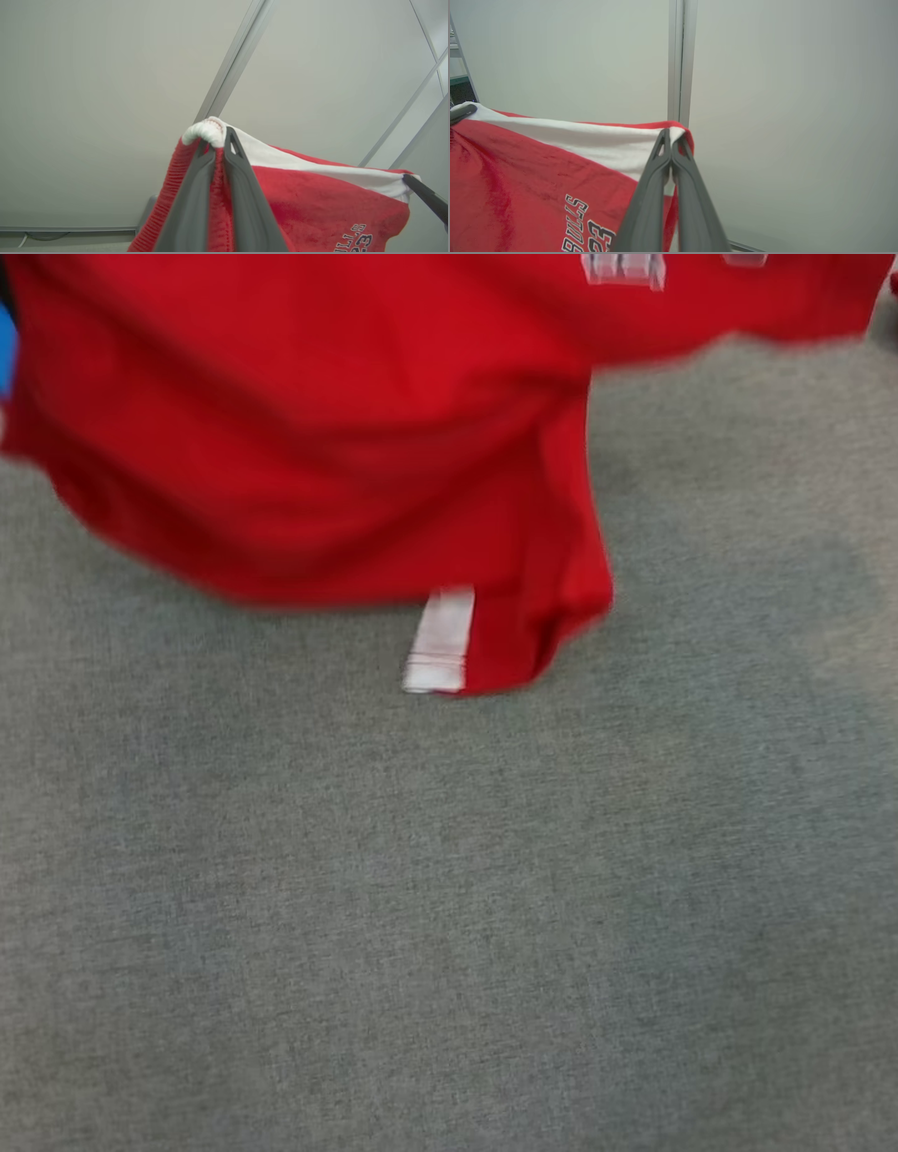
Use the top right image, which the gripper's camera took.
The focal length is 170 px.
How far does the camera sit from the point at (797, 106)? Answer: That's 439 mm.
Work out how far the point at (829, 74) is from the camera's viewpoint. Answer: Looks like 395 mm.
The point at (813, 51) — depth? Answer: It's 389 mm away.
Determine whether the point at (705, 51) is located at a distance greater than 700 mm from the camera. (Y/N) Answer: N
Where along the depth axis is the point at (731, 97), counting from the camera? Answer: About 479 mm from the camera.
From this vantage point, how far off is the point at (550, 77)? Answer: 609 mm.
What's the 3D distance the point at (813, 51) to the point at (778, 216)? Answer: Approximately 519 mm.
What distance is there between the point at (829, 74) and the point at (797, 106)? Answer: It comes to 97 mm.
